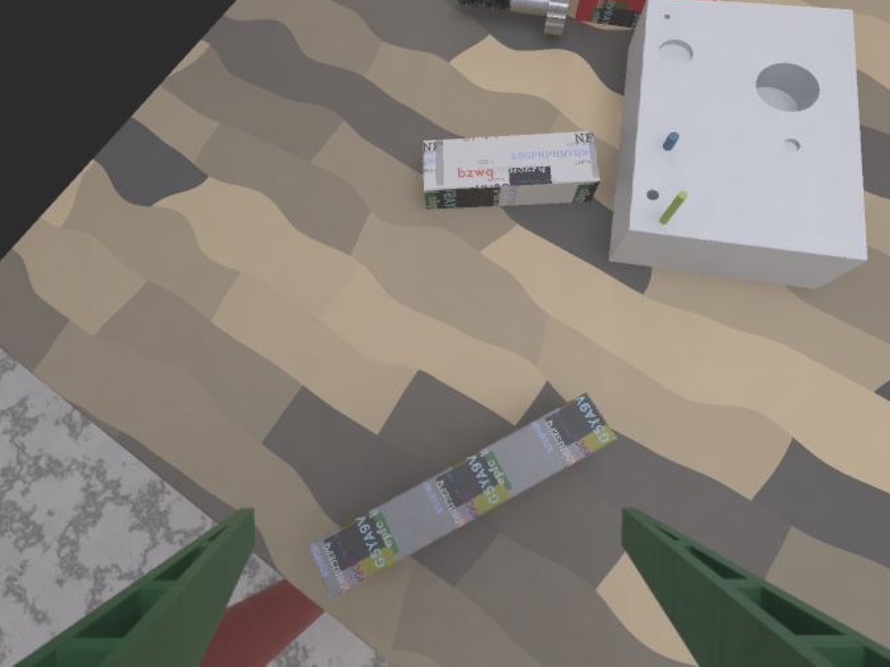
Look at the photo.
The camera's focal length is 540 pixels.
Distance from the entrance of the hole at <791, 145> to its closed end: 0.3 cm
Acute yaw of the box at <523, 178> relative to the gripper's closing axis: 0°
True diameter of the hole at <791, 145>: 0.9 cm
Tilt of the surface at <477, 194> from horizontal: 90°
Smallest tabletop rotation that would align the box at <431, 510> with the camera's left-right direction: 28°
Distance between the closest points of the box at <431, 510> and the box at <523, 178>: 13.8 cm
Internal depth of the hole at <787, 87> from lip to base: 2.1 cm
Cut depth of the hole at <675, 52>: 0.4 cm
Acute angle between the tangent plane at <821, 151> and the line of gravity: 90°
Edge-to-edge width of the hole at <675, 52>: 2.1 cm
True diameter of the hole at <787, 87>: 3.6 cm
